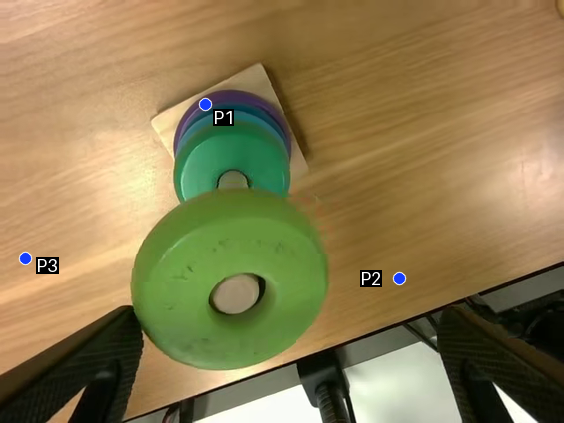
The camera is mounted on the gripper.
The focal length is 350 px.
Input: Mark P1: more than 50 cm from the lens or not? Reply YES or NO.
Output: NO
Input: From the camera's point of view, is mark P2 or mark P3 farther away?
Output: Mark P2
